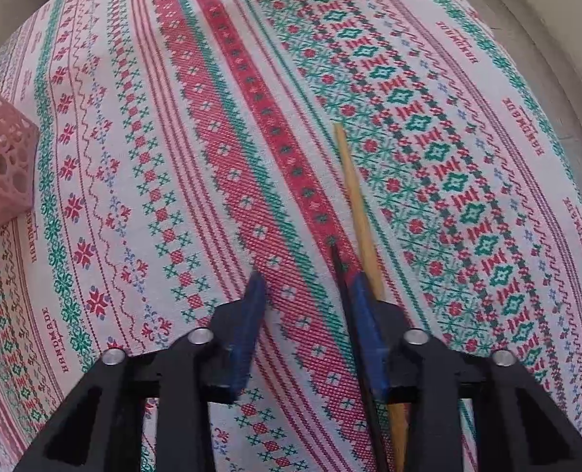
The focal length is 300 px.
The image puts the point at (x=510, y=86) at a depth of 4.9 in.
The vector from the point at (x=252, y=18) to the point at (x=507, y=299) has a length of 8.1 in.
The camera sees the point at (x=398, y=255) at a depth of 4.7 in.
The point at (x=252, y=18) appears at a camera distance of 5.5 in.
